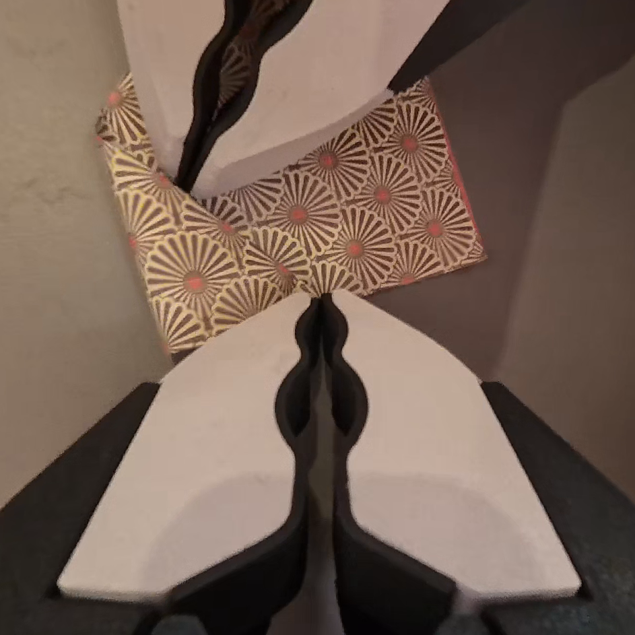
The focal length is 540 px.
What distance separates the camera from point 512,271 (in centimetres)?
16.4

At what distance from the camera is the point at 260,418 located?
0.285 ft

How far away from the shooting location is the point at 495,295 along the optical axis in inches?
6.36

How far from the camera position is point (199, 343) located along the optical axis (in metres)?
0.139

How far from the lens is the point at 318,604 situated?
0.464 feet

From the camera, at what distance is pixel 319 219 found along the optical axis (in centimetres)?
15.1

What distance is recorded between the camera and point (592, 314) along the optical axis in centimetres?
16.9

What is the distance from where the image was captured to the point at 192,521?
70 mm

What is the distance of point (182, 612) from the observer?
0.203 feet
